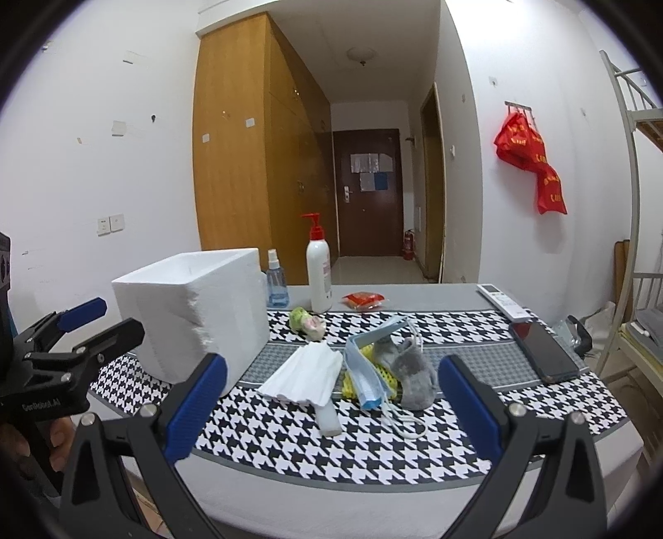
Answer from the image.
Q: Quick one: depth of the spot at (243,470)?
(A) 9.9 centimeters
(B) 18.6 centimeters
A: B
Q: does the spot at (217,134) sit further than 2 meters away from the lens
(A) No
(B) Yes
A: A
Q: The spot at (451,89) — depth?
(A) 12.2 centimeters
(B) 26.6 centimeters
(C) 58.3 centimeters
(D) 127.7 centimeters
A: D
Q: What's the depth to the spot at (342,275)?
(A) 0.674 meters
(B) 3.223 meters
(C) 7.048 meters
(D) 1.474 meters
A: B
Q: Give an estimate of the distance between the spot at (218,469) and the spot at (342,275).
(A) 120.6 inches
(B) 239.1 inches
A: A
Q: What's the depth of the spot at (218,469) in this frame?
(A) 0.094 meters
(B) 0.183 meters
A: B
